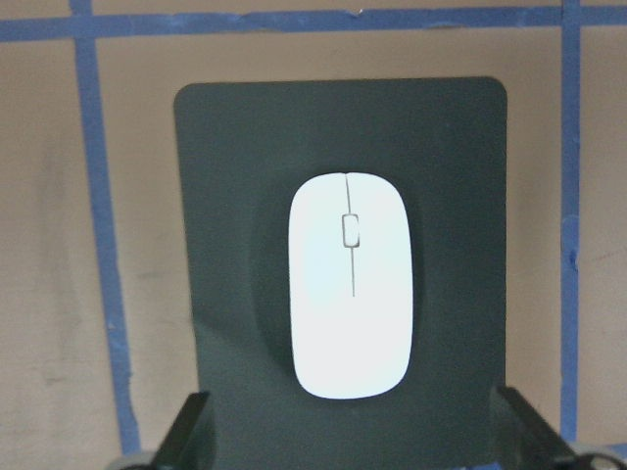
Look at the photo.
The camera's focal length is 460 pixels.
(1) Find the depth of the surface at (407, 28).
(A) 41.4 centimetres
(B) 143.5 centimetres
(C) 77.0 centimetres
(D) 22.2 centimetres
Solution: (D)
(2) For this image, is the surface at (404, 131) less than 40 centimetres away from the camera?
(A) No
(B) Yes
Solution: (B)
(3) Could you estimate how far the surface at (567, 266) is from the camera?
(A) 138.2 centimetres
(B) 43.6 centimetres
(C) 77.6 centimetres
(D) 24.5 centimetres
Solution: (D)
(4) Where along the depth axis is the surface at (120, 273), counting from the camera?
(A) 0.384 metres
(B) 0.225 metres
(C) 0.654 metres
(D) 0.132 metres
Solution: (B)
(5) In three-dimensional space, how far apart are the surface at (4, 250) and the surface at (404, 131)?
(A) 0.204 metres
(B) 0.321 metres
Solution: (A)
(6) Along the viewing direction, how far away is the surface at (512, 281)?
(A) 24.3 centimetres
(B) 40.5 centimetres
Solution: (A)
